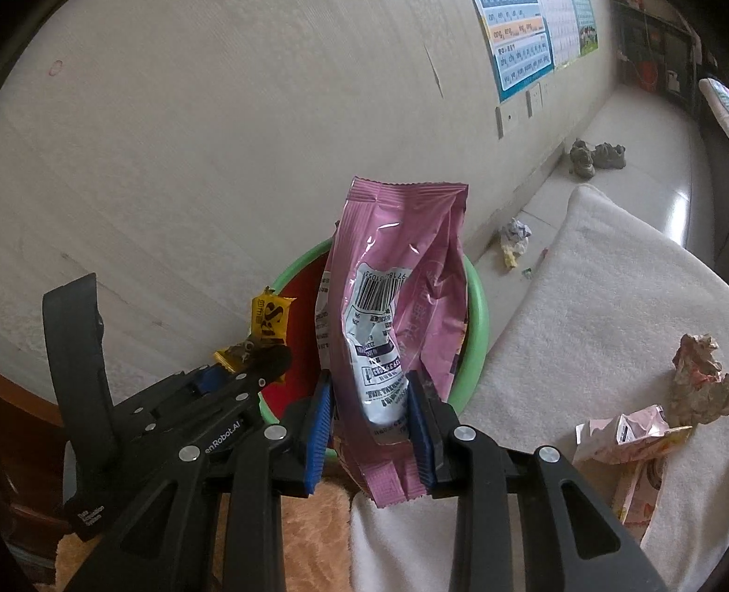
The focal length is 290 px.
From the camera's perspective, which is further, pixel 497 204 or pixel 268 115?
pixel 497 204

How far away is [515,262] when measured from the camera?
0.718 metres

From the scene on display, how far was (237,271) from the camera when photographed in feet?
1.258

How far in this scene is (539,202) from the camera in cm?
77.8

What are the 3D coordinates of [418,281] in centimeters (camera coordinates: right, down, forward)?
(2.3, -0.6, 12.0)

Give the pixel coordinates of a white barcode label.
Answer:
(395, 275)

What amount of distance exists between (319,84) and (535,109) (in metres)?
0.668

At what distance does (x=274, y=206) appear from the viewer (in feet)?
1.206

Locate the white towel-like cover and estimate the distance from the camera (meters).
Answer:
[600, 293], 0.196 meters

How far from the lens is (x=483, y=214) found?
2.286 feet

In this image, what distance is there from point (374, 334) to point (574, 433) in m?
0.188

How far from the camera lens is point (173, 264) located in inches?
12.44

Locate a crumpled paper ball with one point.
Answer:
(703, 382)

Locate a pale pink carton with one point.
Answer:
[624,433]

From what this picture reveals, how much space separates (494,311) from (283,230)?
1.807 ft

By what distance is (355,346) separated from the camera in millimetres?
103

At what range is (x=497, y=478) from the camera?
2.07 inches

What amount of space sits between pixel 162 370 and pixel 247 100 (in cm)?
41.9

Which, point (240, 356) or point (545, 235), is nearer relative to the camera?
point (240, 356)

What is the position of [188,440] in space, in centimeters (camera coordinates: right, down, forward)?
(-7.0, 5.6, 8.7)

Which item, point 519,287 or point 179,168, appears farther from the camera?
point 519,287
